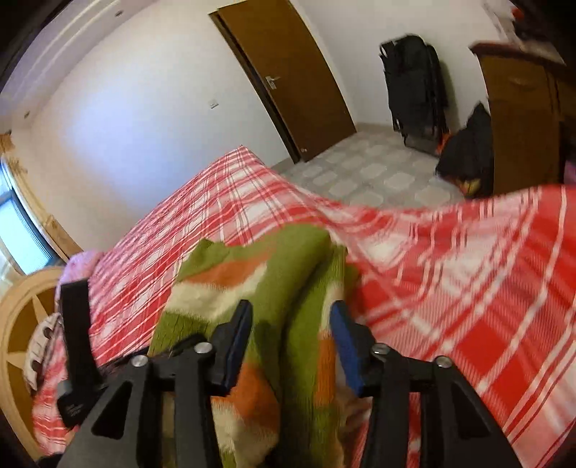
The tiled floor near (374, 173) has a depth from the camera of 1.53m.
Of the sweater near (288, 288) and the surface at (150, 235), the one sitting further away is the surface at (150, 235).
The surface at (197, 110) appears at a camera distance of 1.76m.
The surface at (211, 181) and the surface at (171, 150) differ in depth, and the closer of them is the surface at (211, 181).
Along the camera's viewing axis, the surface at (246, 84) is 1.78m out.
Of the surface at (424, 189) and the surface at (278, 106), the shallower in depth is the surface at (424, 189).
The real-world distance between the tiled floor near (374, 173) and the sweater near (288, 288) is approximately 1.64m.
